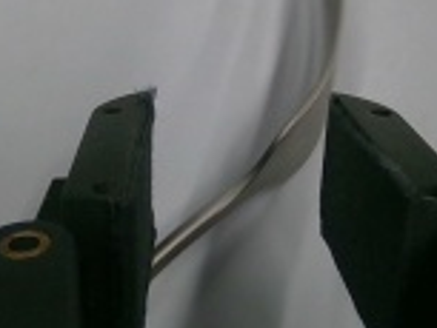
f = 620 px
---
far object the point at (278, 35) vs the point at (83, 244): point at (278, 35)
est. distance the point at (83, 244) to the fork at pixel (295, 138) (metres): 0.07
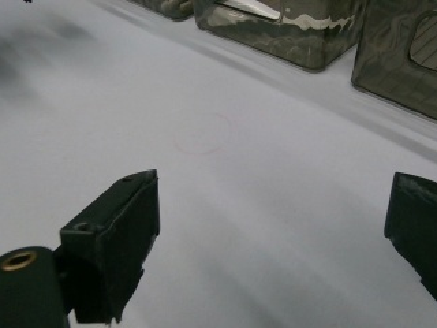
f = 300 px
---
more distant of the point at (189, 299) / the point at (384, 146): point at (384, 146)
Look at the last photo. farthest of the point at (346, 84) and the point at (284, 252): point at (346, 84)
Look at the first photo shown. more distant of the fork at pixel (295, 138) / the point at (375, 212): fork at pixel (295, 138)
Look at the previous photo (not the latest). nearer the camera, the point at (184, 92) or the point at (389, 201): point at (389, 201)
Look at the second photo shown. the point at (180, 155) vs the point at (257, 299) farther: point at (180, 155)
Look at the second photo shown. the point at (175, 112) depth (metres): 0.22
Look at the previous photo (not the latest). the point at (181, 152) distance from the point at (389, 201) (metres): 0.06
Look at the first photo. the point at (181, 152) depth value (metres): 0.13
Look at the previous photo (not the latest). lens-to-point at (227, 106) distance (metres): 0.14
